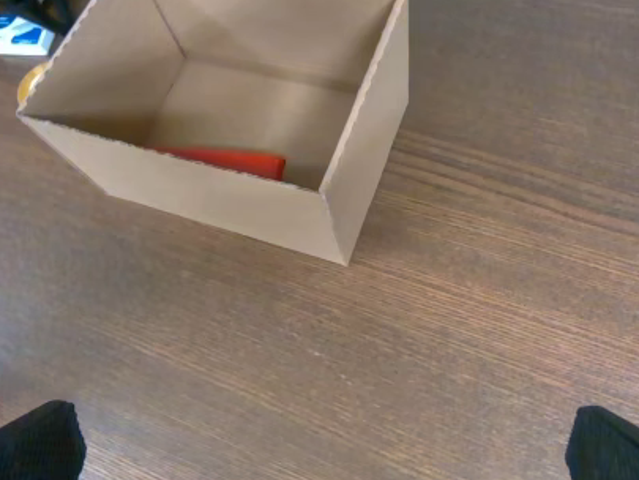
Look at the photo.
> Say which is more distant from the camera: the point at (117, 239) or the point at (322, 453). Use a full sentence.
Comparing the point at (117, 239) with the point at (322, 453), the object at greater depth is the point at (117, 239).
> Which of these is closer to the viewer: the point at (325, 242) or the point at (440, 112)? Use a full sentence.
Comparing the point at (325, 242) with the point at (440, 112), the nearer to the camera is the point at (325, 242).
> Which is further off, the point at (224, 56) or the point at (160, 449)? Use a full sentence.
Comparing the point at (224, 56) with the point at (160, 449), the object at greater depth is the point at (224, 56).
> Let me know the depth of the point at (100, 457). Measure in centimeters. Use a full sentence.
From the viewpoint of this photo, the point at (100, 457) is 31.2 centimeters away.
